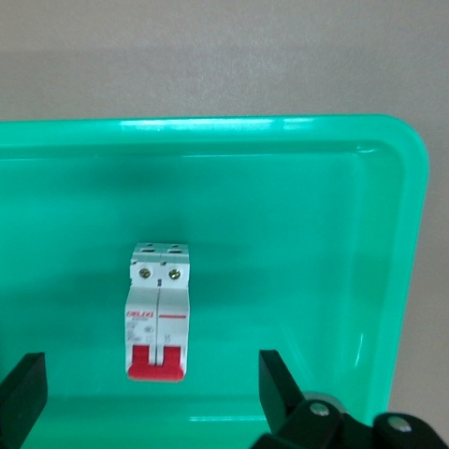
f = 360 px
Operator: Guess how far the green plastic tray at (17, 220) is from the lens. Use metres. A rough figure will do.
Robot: About 0.25 m
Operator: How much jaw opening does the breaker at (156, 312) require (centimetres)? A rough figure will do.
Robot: About 3 cm
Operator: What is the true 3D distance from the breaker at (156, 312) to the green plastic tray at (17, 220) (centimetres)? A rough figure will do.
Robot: About 12 cm
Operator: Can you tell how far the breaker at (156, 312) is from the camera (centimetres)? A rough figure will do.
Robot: About 20 cm
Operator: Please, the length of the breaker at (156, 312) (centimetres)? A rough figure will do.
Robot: About 9 cm
